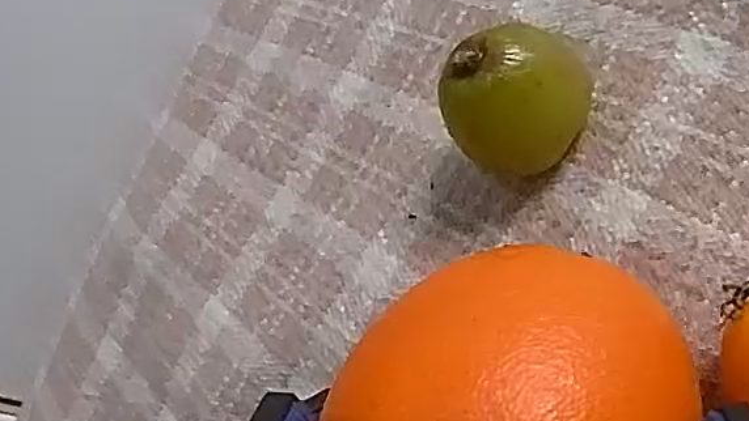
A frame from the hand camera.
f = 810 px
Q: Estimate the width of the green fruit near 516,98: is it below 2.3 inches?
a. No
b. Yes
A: b
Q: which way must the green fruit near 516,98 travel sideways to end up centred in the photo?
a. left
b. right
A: a
